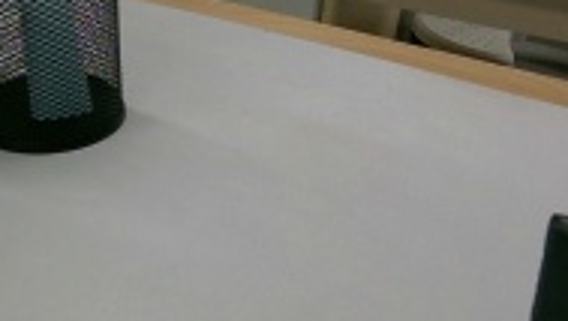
- What's the range from the camera to the spot at (79, 268) (metres)?
- 0.240 m
- Give me the depth of the spot at (196, 256). Report lengths in metres.
- 0.254 m
- Tell me if the spot at (229, 223) is farther away than the spot at (491, 100).
- no
- If I'm looking through this camera, how far away is the spot at (548, 205) (metres)?
- 0.313 m
- How far from the camera would you say the spot at (329, 190) is (metres)?
- 0.306 m
- What's the length of the vector from the spot at (302, 268) to the spot at (329, 190) (metres)?
- 0.059 m
- Say the depth of the spot at (302, 268). Report lengths in metres.
- 0.255 m
